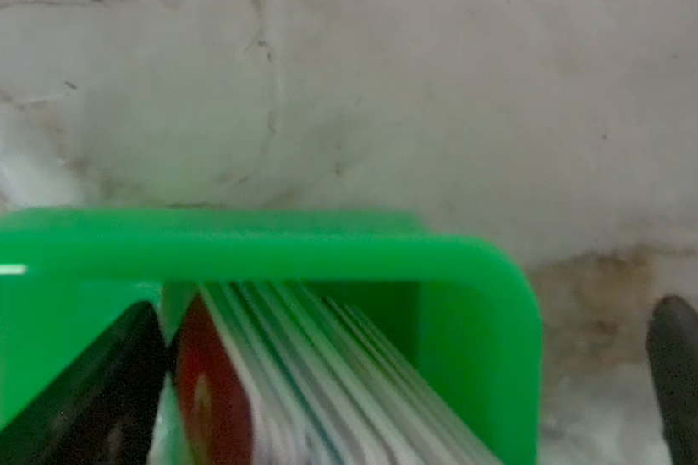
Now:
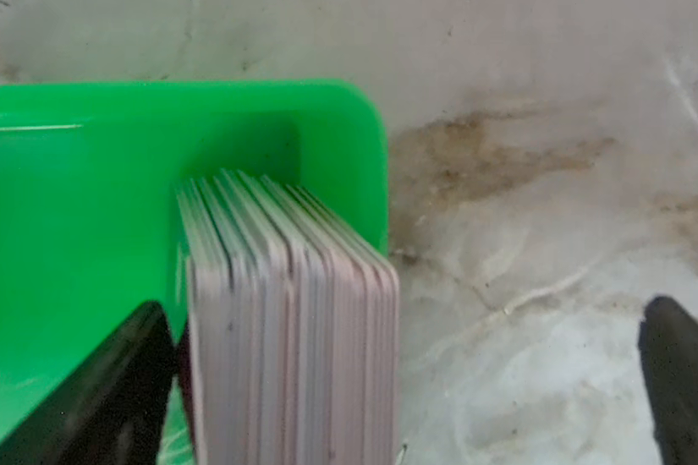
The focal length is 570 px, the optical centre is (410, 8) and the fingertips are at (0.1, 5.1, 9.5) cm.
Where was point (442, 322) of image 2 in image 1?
out of view
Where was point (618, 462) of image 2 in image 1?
out of view
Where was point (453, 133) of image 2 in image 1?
[608, 270]
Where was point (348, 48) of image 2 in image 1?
[468, 151]
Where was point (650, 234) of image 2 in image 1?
out of view
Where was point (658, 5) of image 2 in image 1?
out of view
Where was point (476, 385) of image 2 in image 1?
out of view
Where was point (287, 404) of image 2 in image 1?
out of view
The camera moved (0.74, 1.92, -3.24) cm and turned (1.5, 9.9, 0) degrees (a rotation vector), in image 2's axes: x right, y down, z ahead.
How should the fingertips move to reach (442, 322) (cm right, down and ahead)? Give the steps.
In image 1: out of view, so can't triangulate
Estimated depth ≈ 13.8 cm
Right of the camera ≈ 0.8 cm
Down from the camera ≈ 7.1 cm
Offset = (right, down, depth) - fingertips = (0.8, 7.1, 13.8) - (0.1, 5.1, 9.5) = (0.7, 2.0, 4.3) cm
Would the fingertips close on that exact spot? no
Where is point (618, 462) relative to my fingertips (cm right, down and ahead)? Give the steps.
In image 1: out of view, so can't triangulate
Estimated depth ≈ 13.9 cm
Right of the camera ≈ 5.1 cm
Down from the camera ≈ 10.3 cm
Offset = (right, down, depth) - fingertips = (5.1, 10.3, 13.9) - (0.1, 5.1, 9.5) = (5.0, 5.2, 4.4) cm
Would the fingertips close on that exact spot? no
